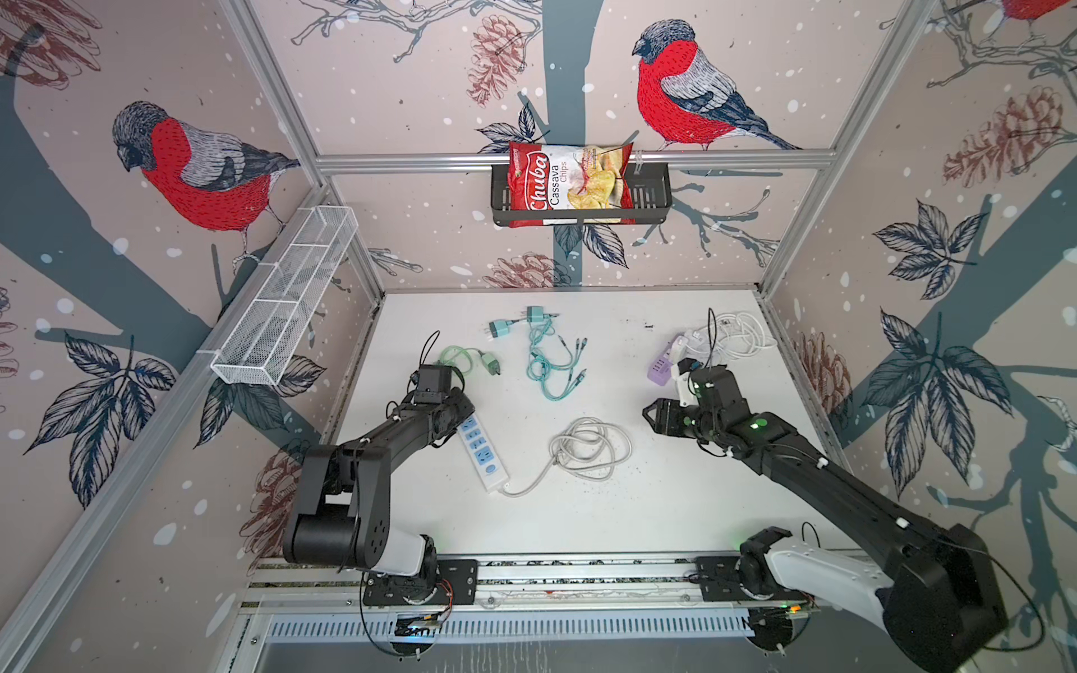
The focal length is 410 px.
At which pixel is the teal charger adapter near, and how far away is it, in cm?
(498, 329), 111.7 cm
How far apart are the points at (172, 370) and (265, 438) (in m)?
0.245
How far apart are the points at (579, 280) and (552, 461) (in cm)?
59.1
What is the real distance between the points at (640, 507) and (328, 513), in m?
0.601
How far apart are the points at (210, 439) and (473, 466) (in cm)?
46.0
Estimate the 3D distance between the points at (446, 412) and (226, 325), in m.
0.392
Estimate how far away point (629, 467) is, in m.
0.888
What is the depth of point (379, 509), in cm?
46.1
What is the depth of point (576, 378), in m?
1.037
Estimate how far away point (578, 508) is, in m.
0.835
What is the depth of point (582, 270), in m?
1.254
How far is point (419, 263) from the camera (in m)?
1.225
